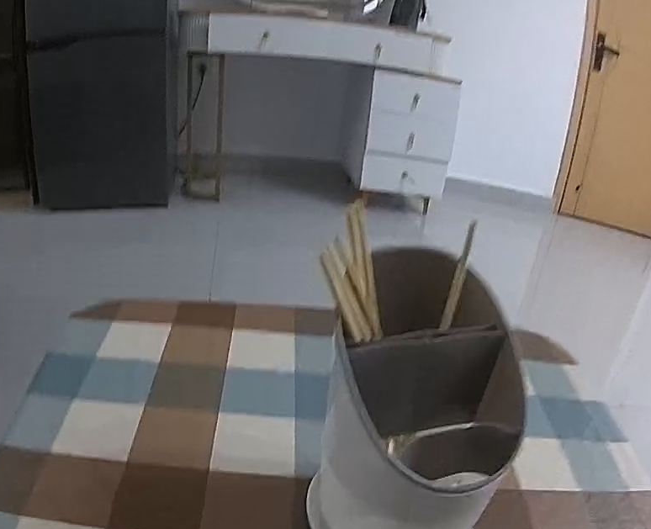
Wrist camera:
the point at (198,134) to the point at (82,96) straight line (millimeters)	661
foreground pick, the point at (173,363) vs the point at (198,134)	point at (173,363)
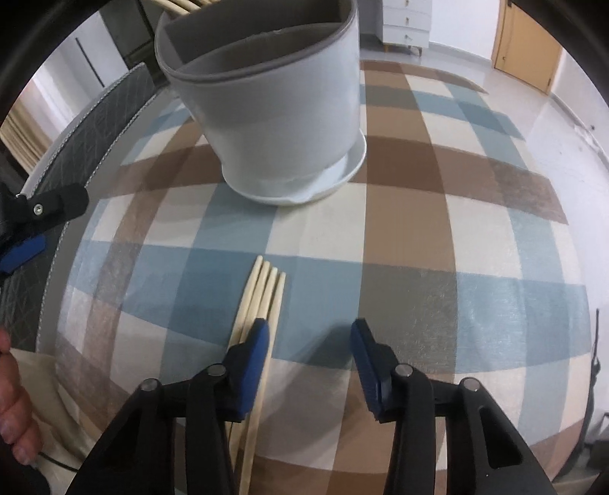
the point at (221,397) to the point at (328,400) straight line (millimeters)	68
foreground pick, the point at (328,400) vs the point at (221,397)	point at (221,397)
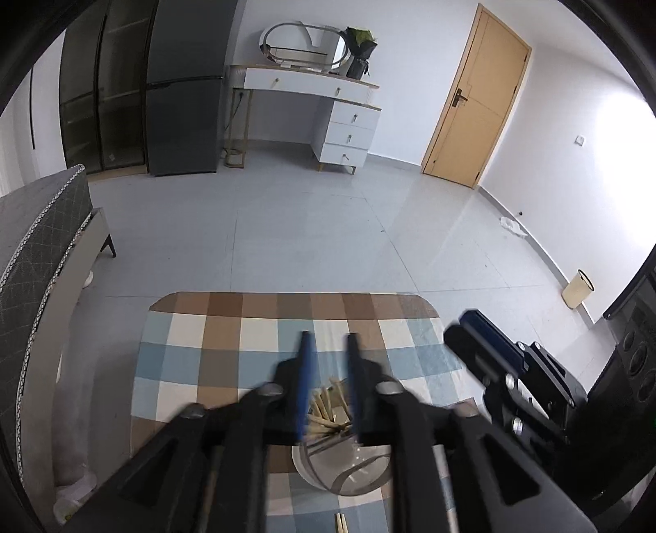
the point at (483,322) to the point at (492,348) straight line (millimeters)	20
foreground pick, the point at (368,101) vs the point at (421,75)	point at (368,101)
